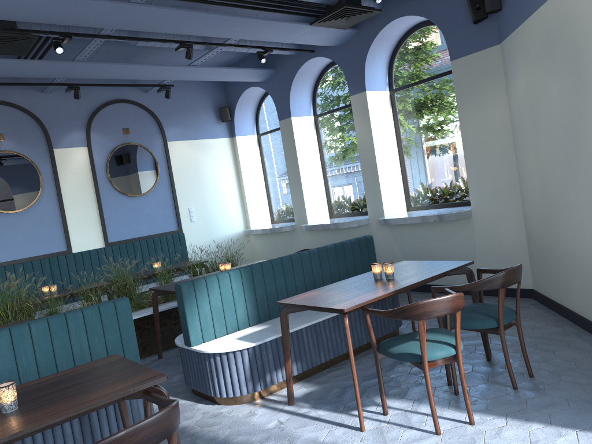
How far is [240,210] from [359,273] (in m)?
4.58

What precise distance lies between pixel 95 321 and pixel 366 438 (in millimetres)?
1940

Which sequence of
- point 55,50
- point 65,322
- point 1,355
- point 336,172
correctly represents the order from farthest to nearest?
point 336,172 > point 55,50 > point 65,322 > point 1,355

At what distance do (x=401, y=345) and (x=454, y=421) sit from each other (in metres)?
0.54

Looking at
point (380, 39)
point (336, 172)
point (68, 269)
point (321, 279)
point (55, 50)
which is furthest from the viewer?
point (336, 172)

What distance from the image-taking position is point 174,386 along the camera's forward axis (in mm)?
4470

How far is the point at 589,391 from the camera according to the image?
3.17 metres

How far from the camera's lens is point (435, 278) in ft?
12.9

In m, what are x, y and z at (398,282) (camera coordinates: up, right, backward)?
(-0.43, 0.73, -3.65)

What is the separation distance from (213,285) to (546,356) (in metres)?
2.58

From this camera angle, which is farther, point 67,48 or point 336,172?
point 336,172

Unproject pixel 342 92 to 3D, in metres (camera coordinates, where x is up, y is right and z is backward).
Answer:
(1.96, 0.70, -7.75)

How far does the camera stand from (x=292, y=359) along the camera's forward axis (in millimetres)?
4030

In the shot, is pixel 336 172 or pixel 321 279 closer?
pixel 321 279

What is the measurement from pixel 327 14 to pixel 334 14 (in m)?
0.11

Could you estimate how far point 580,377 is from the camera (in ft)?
11.1

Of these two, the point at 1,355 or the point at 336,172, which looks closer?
the point at 1,355

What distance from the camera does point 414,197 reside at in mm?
7037

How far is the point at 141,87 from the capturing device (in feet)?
27.2

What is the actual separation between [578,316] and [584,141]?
1513mm

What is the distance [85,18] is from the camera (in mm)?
4712

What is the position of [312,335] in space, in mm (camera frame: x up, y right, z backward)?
(-927, 134, -4181)

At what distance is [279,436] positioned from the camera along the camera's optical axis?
322 centimetres
